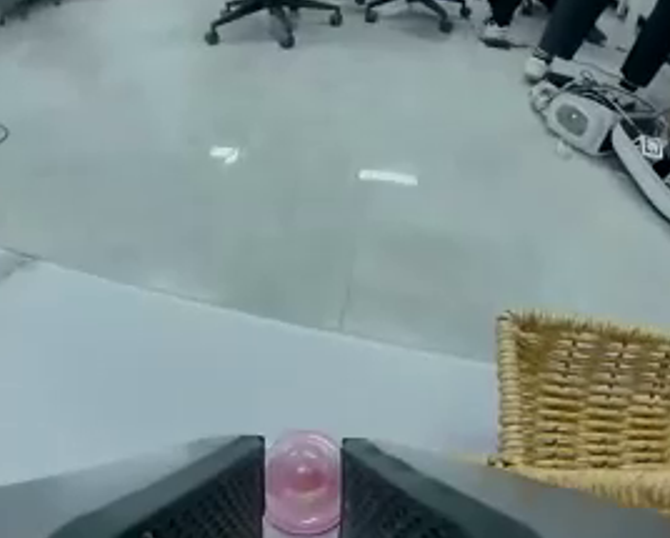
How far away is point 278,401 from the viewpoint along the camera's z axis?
0.577ft

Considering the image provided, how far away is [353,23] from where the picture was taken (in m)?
1.68

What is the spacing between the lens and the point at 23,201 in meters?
0.91

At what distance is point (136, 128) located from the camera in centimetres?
111.6

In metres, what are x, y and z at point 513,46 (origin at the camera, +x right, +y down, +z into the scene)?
(0.869, -1.049, 1.567)

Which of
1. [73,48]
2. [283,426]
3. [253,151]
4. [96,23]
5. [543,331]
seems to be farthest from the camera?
[96,23]

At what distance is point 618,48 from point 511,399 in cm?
261.1

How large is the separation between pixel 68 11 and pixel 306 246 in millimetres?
3270

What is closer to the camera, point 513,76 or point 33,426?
point 33,426

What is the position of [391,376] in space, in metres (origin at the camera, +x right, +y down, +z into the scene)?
(0.028, 0.054, 0.185)

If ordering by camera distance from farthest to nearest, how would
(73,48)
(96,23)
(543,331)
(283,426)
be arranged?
(96,23) > (73,48) > (283,426) > (543,331)

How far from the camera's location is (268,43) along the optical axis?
59.49 inches

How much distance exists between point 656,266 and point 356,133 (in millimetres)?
880

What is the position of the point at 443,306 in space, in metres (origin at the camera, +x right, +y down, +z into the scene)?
(0.214, 0.074, 0.733)

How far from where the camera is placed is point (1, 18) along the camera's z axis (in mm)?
2353

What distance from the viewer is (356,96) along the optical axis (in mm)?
1216

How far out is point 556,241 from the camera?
0.83m

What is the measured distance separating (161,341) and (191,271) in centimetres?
62.3

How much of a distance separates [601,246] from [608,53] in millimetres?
1611

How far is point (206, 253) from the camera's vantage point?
0.81m

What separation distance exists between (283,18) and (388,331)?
4.853 feet

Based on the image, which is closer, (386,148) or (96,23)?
(386,148)

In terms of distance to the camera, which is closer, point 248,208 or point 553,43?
point 248,208
